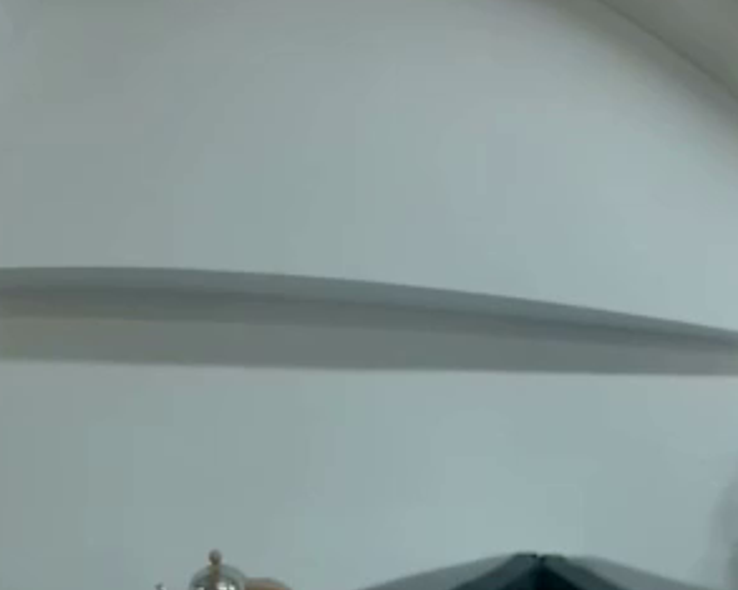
Please verify whether the lens is less than 20 inches from the spot at pixel 646,230. Answer in JSON.
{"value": false}
Please verify whether the lens is less than 70 inches from the spot at pixel 341,470. Answer in JSON.
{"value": true}
Please verify whether the lens is less than 20 inches from the spot at pixel 522,361. Answer in JSON.
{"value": false}
Please verify whether the lens is less than 20 inches from the spot at pixel 676,308. Answer in JSON.
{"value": false}
Please verify whether the lens is less than 20 inches from the spot at pixel 537,510. Answer in JSON.
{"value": false}
